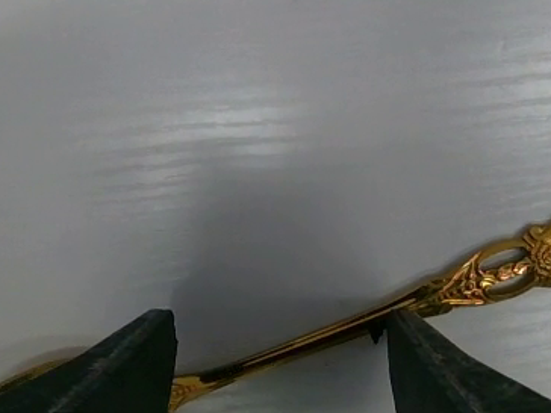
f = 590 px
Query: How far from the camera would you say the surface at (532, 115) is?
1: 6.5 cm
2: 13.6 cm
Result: 2: 13.6 cm
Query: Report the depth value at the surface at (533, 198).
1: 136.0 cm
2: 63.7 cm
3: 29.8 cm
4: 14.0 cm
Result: 4: 14.0 cm
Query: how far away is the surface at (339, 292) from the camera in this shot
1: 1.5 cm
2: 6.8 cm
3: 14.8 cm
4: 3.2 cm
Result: 3: 14.8 cm
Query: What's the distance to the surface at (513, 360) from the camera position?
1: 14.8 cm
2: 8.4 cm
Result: 1: 14.8 cm
